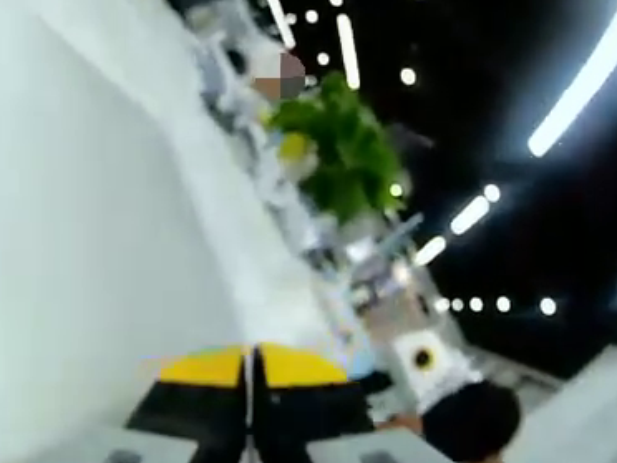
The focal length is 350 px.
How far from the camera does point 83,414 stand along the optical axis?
7.5cm

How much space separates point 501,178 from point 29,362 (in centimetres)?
420.4

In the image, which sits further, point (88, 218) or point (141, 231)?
point (141, 231)

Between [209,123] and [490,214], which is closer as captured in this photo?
[209,123]

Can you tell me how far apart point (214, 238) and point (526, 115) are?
3.338 m

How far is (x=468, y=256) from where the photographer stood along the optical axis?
208.25 inches

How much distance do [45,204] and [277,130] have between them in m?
0.621

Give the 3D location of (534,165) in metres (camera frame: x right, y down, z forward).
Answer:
(2.237, -0.547, 2.890)

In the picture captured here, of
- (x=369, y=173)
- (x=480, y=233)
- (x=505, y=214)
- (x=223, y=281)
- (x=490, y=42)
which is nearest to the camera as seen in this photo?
(x=223, y=281)

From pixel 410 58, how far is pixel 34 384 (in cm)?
467.3

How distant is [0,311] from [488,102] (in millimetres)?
3812

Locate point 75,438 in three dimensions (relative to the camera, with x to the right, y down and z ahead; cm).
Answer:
(-5.8, 5.9, 6.7)

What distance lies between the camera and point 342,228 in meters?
0.724

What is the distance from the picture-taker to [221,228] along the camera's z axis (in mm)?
292

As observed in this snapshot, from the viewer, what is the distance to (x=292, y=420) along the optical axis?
7.1cm

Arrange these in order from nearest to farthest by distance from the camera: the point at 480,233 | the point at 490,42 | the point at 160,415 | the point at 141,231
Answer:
the point at 160,415, the point at 141,231, the point at 490,42, the point at 480,233

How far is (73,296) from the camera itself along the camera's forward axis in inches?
3.76

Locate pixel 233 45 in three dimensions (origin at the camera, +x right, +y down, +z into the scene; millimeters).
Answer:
(-242, -618, 1042)

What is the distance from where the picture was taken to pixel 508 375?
4.587 metres

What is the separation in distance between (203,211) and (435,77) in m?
4.186

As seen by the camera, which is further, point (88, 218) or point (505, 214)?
point (505, 214)

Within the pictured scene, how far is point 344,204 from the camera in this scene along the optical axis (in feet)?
2.104

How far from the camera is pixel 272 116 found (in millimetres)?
684
